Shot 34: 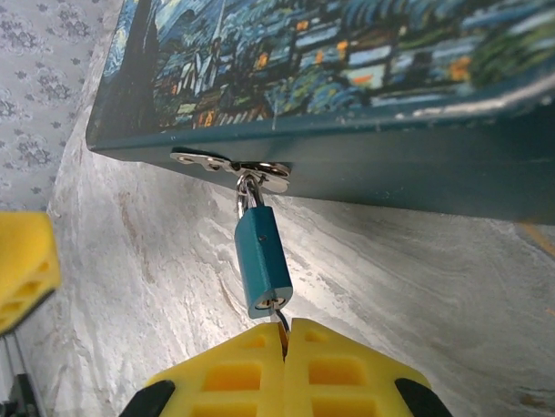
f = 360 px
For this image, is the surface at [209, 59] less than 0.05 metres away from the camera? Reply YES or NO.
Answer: NO
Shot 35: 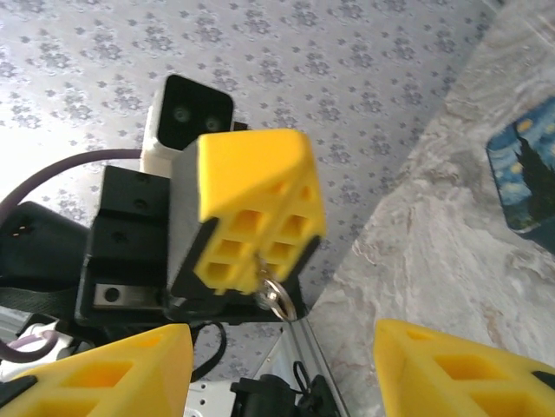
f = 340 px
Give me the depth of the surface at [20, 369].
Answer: about 0.331 metres
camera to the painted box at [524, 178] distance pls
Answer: about 0.292 metres
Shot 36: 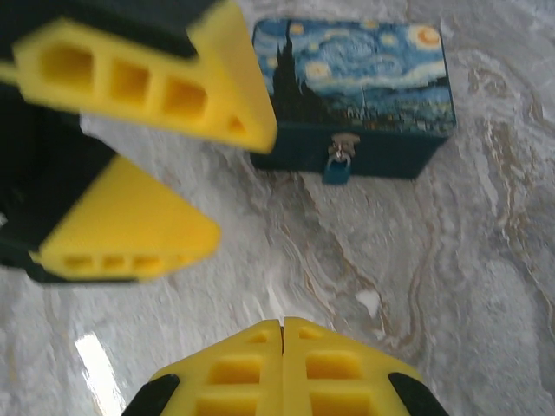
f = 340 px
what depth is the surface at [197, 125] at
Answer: about 0.088 metres
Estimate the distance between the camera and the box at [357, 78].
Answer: about 0.288 metres
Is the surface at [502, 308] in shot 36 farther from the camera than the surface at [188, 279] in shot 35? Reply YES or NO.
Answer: YES
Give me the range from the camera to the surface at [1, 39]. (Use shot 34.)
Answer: about 0.546 metres
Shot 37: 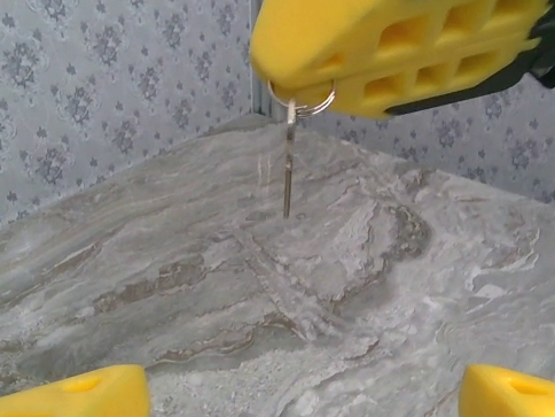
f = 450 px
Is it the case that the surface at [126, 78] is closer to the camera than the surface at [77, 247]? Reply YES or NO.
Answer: NO
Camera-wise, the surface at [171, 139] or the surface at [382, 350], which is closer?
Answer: the surface at [382, 350]
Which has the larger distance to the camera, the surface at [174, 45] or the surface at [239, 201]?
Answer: the surface at [174, 45]
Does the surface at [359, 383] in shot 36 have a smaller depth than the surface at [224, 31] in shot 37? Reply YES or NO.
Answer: YES
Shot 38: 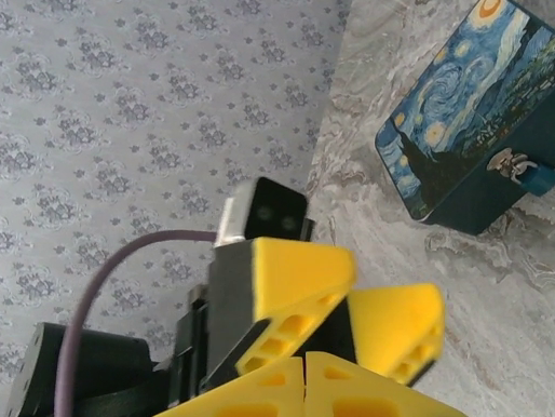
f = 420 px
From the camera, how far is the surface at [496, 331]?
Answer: about 0.350 metres
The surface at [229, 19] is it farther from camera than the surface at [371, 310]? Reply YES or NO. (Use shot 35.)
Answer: YES
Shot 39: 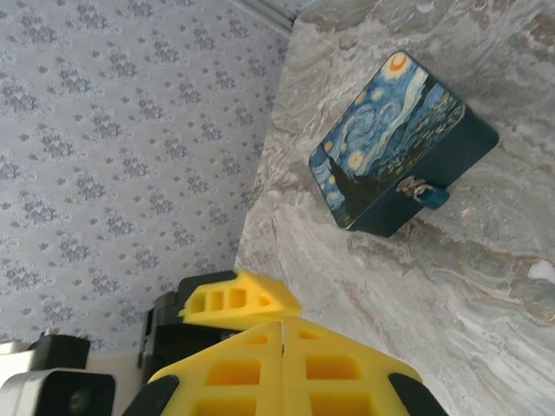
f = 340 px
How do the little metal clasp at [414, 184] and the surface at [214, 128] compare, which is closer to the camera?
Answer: the little metal clasp at [414, 184]
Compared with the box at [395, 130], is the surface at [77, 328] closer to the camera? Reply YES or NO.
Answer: NO
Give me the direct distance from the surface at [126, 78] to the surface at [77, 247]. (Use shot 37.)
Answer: about 0.264 metres
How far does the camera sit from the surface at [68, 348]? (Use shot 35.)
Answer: about 0.272 metres
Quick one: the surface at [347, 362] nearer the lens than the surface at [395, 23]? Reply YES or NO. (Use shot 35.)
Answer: YES
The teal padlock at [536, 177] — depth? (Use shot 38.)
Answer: about 0.327 metres
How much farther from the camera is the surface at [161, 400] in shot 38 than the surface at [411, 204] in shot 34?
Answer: 0.118 metres
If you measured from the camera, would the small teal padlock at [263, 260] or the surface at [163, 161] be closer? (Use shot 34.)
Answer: the small teal padlock at [263, 260]
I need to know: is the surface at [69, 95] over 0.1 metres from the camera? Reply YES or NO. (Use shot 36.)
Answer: NO
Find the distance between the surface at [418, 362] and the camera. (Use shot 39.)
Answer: about 0.351 metres
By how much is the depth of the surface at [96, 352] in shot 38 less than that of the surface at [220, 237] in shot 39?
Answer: 0.537 metres
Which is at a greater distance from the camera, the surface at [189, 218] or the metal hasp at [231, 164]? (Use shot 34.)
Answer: the surface at [189, 218]
